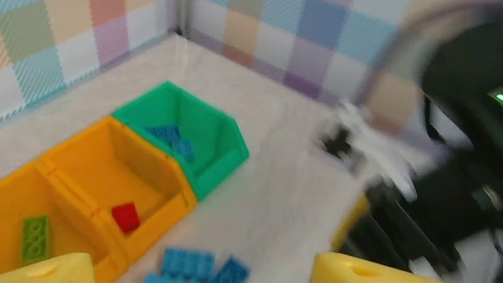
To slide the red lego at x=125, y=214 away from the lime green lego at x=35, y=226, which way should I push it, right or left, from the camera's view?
Right
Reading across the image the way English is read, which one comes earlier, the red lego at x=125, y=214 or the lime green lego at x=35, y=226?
The lime green lego
